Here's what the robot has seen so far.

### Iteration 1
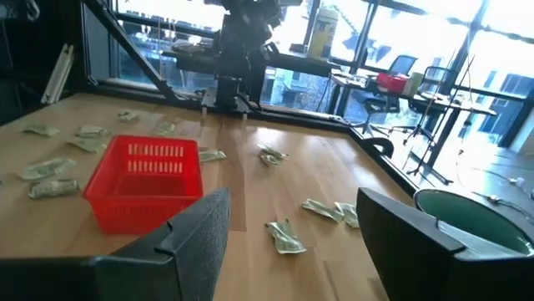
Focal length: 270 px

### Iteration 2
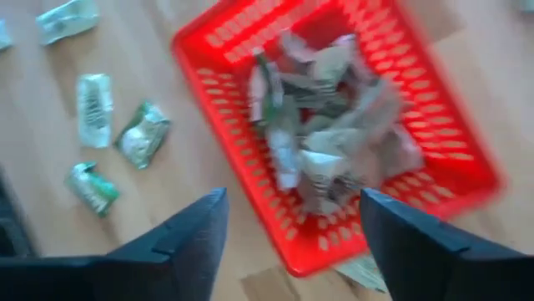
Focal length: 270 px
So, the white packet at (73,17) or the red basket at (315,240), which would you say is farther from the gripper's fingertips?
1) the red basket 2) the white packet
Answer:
2
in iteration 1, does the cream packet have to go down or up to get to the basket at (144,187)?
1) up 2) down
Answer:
1
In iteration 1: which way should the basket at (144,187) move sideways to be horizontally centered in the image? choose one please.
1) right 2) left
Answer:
1
